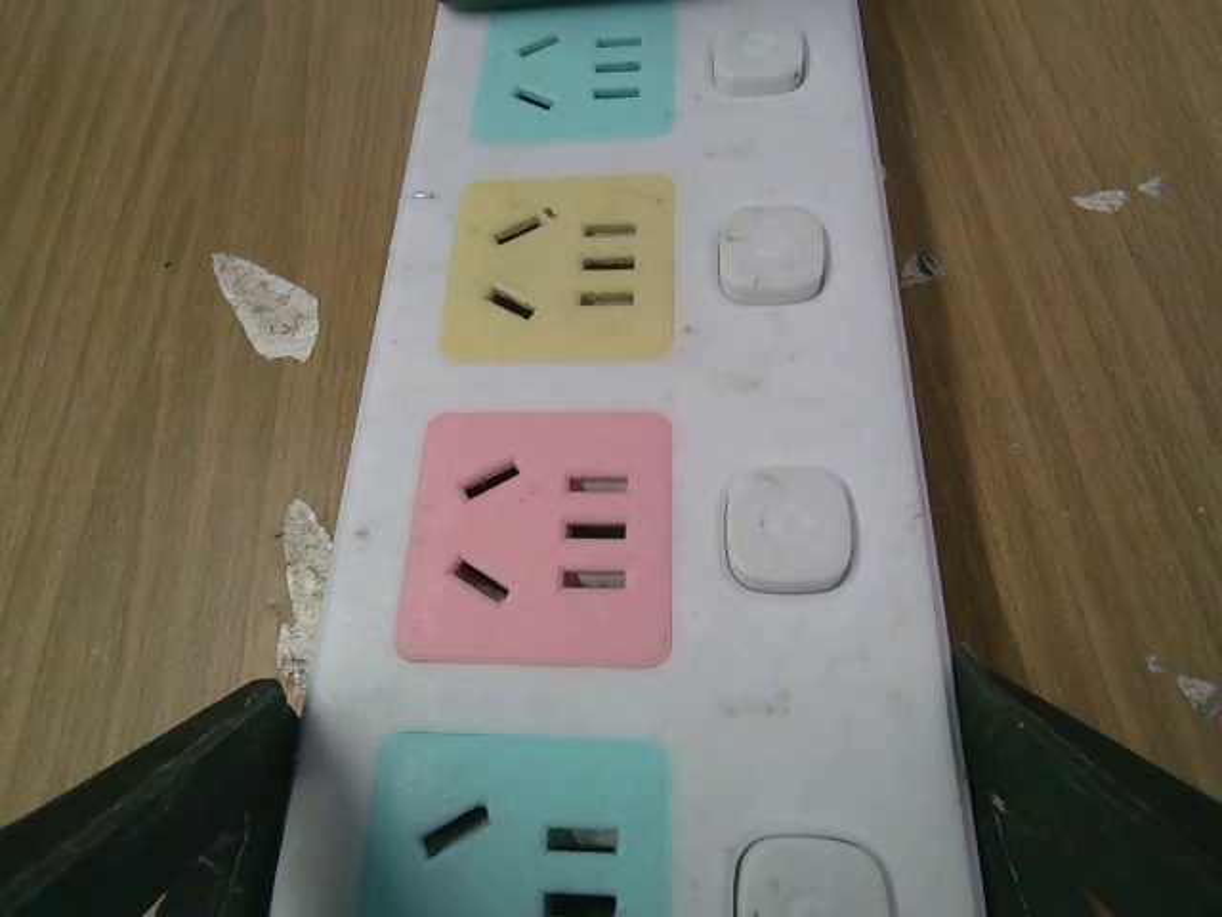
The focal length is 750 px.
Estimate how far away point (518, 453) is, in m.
0.100
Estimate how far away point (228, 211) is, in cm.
16.5
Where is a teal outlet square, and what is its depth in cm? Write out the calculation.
Location: (485, 822)
Edges: (371, 825), (669, 825)
Span in pixels = 669 - 371 = 298 px
Physical span ≈ 3.3 cm
Distance from the camera = focal length × physical span / span in pixels = 750 × 3.3 / 298 = 8.3 cm
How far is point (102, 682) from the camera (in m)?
0.124
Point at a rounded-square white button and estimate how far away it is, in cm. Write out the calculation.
Location: (787, 514)
Edges: (726, 531), (852, 531)
Span in pixels = 852 - 726 = 126 px
Physical span ≈ 1.5 cm
Distance from the camera = focal length × physical span / span in pixels = 750 × 1.5 / 126 = 8.9 cm
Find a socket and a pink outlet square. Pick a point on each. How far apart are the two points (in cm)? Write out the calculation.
Socket: at (562, 266), depth ≈ 11.2 cm
Pink outlet square: at (541, 524), depth ≈ 9.5 cm
Gap across the image ≈ 3.7 cm
Depth gap = 11.2 - 9.5 = 1.7 cm
Distance = √(gap across the image² + depth gap²) = √(3.7² + 1.7²) = 4.1 cm
